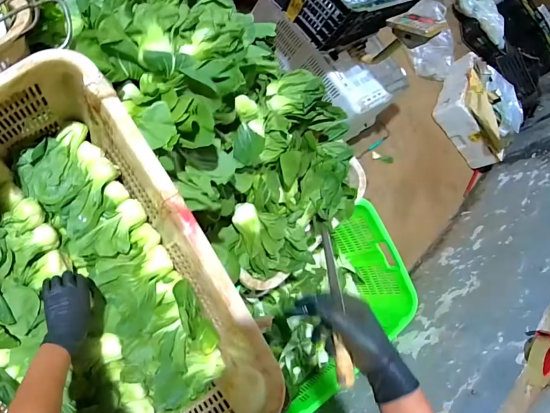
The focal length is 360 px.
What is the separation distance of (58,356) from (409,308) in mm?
1146

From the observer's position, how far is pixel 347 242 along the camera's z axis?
1.382 metres

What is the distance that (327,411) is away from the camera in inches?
40.79

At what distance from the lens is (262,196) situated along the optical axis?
77.5 centimetres

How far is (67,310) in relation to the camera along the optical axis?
472 millimetres

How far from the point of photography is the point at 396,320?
4.171ft

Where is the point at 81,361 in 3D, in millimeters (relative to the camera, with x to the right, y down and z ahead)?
(-341, 282, 534)

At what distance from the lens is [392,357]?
1.203ft

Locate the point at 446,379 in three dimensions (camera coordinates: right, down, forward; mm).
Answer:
(521, 447, 848)

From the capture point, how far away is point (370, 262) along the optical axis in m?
1.342

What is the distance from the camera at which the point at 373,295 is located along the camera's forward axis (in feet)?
4.587

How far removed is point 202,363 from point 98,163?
1.400 ft

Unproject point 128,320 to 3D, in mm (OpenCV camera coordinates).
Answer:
(-262, 209, 587)

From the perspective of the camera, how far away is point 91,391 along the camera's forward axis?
527 millimetres
